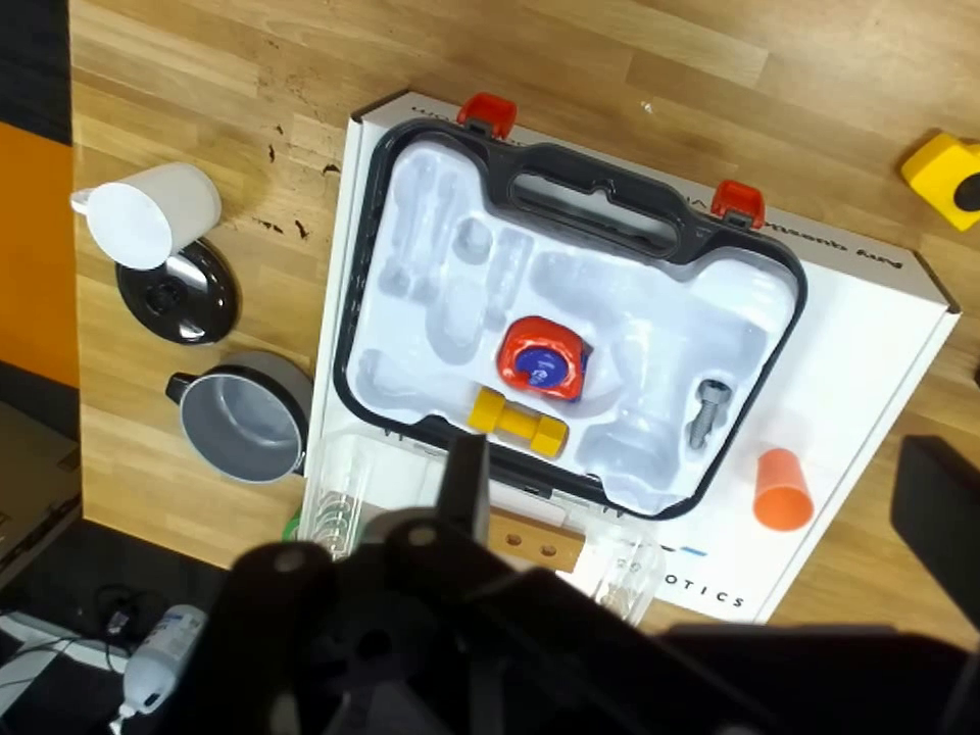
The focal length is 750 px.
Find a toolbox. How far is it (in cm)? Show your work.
Position in the image: (571, 309)
Opposite edges: (354, 238), (762, 382)
Size in the image = √((762 - 354)² + (382 - 238)²) = 433 px
Physical size ≈ 28.5 cm
Distance from the camera = focal length × physical size / size in the image = 750 × 28.5 / 433 = 49.4 cm
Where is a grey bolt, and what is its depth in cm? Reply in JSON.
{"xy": [712, 394], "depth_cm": 49.0}
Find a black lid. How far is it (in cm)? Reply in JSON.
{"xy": [181, 294], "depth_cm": 72.1}
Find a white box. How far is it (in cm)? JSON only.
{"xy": [879, 317], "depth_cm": 49.9}
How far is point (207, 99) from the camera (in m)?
0.633
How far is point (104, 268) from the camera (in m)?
0.740
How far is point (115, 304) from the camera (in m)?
0.759
